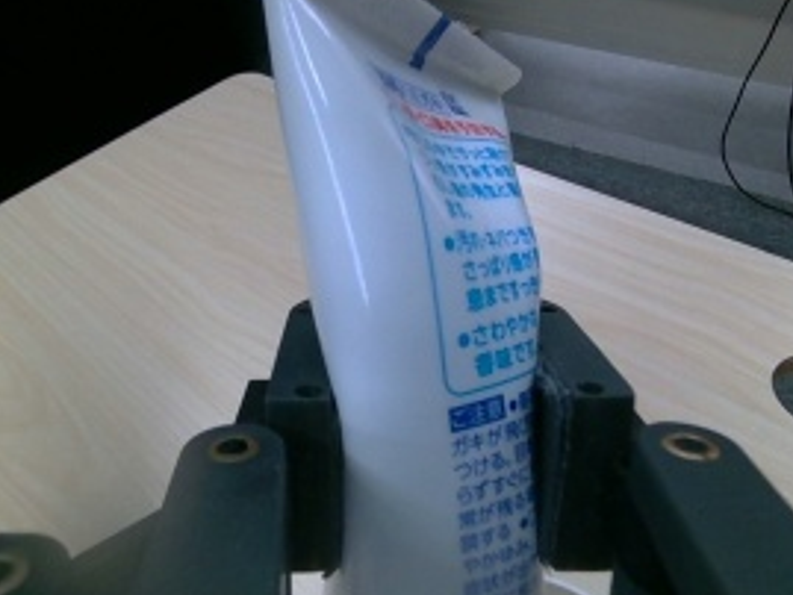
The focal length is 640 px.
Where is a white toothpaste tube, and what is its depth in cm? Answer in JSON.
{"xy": [393, 81], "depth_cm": 8.6}
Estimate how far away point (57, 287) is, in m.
0.441
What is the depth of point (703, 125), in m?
1.379
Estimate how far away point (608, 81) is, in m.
1.457
